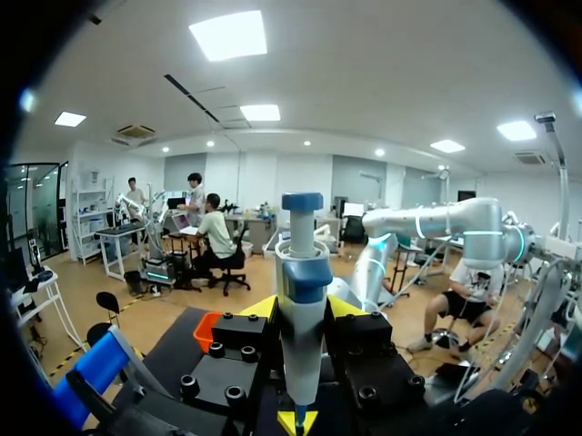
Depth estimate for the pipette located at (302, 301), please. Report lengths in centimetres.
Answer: about 8.0 centimetres
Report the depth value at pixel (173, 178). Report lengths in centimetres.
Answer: about 495.2 centimetres
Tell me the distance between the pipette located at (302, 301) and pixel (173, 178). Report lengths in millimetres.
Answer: about 6484 millimetres
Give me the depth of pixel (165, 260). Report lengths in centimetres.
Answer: about 226.0 centimetres
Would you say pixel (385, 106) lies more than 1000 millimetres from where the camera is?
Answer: yep
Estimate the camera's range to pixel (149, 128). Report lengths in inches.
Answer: about 99.3 inches
